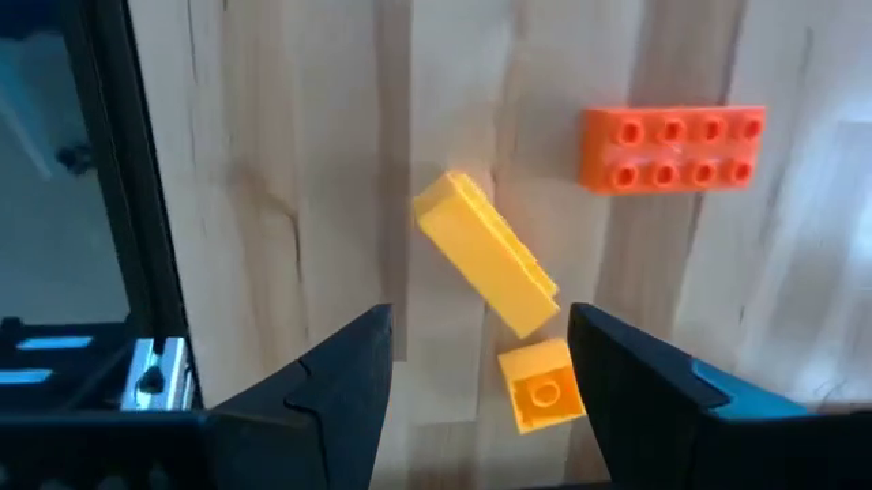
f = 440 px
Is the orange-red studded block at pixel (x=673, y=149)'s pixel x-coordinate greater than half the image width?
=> yes
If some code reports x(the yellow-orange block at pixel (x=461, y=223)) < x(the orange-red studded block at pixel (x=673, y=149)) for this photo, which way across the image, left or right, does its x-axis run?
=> right
